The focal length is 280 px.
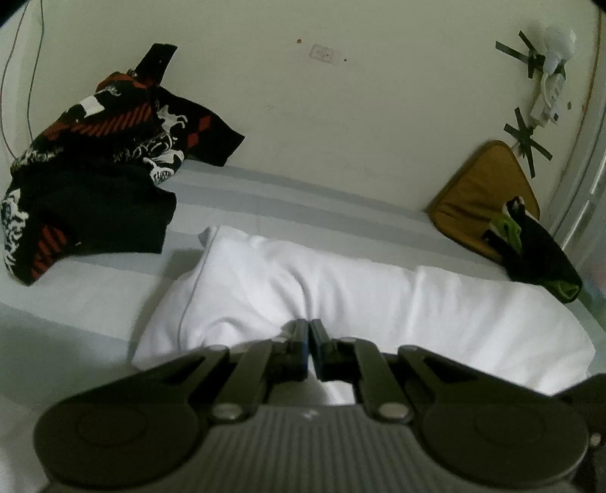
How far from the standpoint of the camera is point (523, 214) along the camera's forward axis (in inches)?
16.26

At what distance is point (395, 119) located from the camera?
0.434 m

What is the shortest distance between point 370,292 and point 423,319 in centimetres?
4.5

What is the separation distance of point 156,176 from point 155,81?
0.160 meters

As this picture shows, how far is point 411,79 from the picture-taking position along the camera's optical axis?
1.286 ft

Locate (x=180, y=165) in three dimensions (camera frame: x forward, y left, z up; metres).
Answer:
(0.362, 0.188, 0.130)

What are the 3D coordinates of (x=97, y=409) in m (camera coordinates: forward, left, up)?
(0.047, 0.053, -0.038)

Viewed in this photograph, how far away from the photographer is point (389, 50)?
1.177 ft

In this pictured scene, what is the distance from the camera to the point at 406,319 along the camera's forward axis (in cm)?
17.4

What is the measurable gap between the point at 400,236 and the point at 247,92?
31.7 cm

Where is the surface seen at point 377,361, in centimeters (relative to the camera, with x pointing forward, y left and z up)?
(8.4, -2.2, -3.4)

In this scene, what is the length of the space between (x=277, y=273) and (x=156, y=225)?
0.119 metres

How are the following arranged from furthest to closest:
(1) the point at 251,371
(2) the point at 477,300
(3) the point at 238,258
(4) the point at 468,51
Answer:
(4) the point at 468,51, (2) the point at 477,300, (3) the point at 238,258, (1) the point at 251,371

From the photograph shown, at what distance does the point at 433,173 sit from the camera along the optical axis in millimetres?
504

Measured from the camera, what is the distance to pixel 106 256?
176 mm

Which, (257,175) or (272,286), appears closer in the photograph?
(272,286)

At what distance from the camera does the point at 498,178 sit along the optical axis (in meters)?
0.500

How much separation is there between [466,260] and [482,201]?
222mm

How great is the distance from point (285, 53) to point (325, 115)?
12.4cm

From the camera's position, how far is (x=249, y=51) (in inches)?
13.20

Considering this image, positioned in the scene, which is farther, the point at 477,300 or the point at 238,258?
the point at 477,300

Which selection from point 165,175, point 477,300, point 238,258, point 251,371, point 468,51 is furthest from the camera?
point 468,51
